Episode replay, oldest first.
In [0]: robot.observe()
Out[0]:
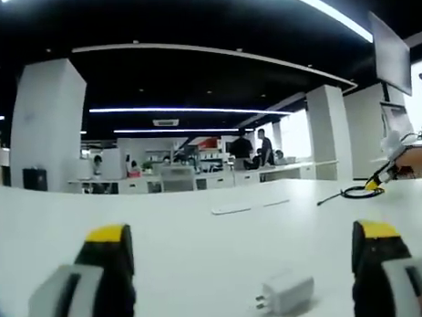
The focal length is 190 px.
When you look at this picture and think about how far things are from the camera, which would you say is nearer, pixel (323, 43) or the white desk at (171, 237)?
The white desk at (171, 237).
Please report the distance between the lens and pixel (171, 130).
6.06 m.
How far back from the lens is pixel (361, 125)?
4.17 m.
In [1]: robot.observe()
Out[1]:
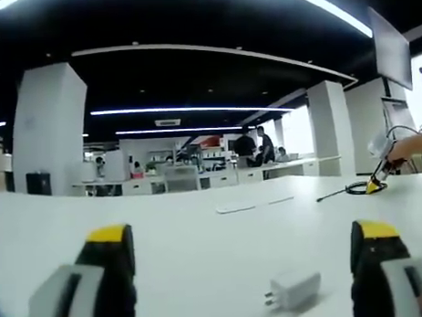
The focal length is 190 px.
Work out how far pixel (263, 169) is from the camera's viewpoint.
2.89 m.
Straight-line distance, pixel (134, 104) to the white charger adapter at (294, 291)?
5.37 m.
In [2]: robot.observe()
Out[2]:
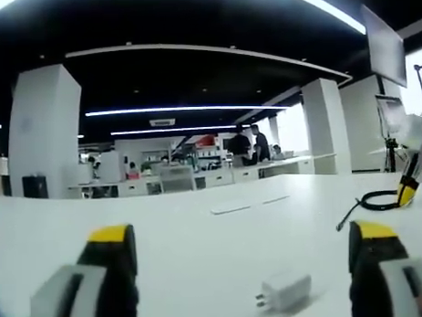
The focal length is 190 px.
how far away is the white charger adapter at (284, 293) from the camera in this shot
0.15 m.
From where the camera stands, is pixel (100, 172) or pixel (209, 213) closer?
Pixel (209, 213).
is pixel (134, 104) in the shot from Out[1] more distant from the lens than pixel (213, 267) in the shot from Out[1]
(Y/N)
Y.
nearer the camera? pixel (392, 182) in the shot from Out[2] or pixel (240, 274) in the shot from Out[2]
Pixel (240, 274) in the shot from Out[2].
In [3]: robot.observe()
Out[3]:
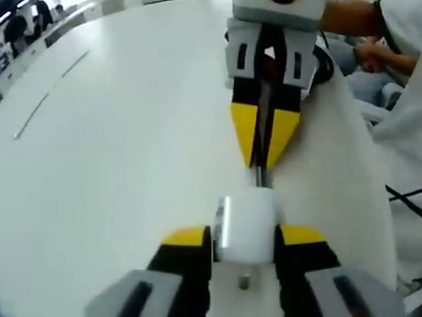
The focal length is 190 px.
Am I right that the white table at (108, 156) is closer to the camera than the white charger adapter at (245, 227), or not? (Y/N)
N.
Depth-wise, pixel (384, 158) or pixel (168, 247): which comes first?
Pixel (168, 247).
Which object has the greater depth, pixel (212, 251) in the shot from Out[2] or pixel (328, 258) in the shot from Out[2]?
Pixel (212, 251) in the shot from Out[2].
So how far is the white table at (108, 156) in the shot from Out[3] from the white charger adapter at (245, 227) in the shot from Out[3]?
0.16 m.
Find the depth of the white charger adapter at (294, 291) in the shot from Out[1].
0.15 m.
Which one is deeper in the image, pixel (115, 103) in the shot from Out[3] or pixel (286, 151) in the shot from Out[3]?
Pixel (115, 103) in the shot from Out[3].
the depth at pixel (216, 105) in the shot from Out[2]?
5.62 m.
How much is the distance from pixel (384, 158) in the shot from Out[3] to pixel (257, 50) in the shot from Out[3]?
0.32 m.
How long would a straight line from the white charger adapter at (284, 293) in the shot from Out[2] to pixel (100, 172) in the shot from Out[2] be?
2.77 m.
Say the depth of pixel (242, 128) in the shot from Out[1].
6.50 m.
